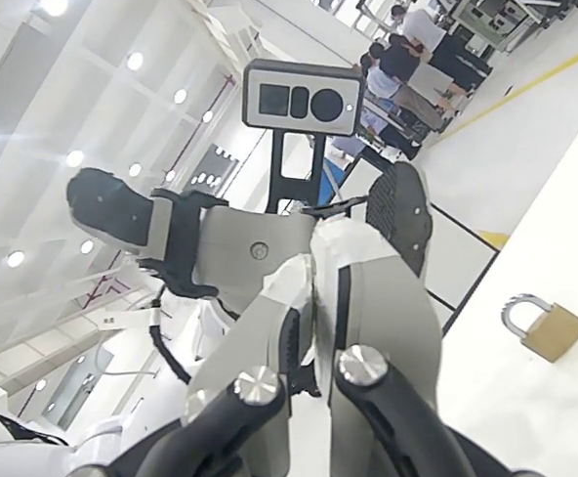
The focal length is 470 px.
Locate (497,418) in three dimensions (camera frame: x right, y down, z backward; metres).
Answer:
(0.183, 0.156, -0.398)

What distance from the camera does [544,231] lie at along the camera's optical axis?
538mm

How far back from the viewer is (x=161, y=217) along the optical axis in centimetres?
24.0

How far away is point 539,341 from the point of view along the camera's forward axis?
0.38 meters

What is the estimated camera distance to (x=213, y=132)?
6.22 metres

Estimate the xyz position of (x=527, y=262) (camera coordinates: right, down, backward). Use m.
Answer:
(0.273, 0.026, -0.524)

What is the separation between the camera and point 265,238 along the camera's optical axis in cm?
24.3

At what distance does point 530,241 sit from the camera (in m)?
0.55

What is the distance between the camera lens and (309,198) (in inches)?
11.16

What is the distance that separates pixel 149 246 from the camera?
9.50 inches

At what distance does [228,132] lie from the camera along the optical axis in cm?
620.5
